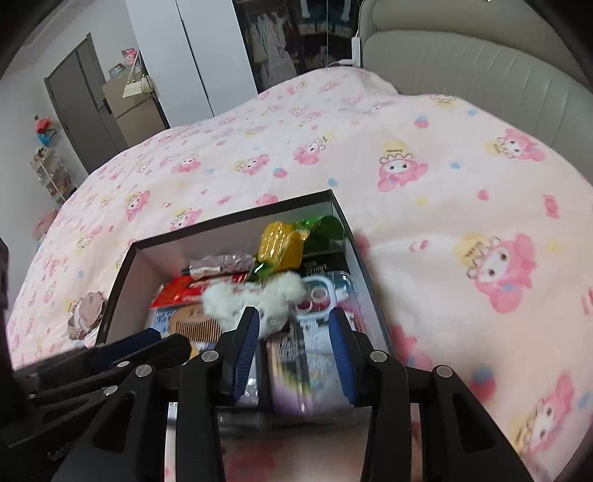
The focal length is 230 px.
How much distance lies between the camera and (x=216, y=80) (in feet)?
4.182

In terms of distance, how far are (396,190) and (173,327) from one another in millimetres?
350

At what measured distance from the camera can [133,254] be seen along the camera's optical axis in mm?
277

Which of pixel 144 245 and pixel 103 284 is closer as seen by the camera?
pixel 144 245

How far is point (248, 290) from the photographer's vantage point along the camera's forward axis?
216mm

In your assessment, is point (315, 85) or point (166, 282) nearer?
point (166, 282)

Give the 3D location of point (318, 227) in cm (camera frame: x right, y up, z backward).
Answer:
(2.6, 2.7, -23.9)

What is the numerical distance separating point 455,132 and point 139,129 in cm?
215.3

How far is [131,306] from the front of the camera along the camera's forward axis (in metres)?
0.248

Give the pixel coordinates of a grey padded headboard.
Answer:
[463, 67]

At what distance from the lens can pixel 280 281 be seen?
22.0 cm

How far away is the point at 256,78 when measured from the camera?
1351 millimetres

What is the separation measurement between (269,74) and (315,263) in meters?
1.747

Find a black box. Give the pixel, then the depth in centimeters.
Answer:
[230,219], 27.5 centimeters

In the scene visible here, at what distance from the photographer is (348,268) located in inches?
10.33

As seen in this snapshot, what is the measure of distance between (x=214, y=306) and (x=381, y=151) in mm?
333

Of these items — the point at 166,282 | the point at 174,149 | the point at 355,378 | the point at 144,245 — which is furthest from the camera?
the point at 174,149

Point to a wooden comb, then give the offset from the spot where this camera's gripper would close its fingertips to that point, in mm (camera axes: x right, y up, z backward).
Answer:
(196, 326), offset (-114, -49, -111)

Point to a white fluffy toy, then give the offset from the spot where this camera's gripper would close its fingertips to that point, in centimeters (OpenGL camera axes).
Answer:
(256, 297), offset (-3.6, -0.4, -7.9)

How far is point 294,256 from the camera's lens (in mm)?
243

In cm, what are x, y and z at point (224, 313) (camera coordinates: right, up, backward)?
(-6.6, -5.7, -20.6)

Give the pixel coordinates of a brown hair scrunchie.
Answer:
(85, 312)
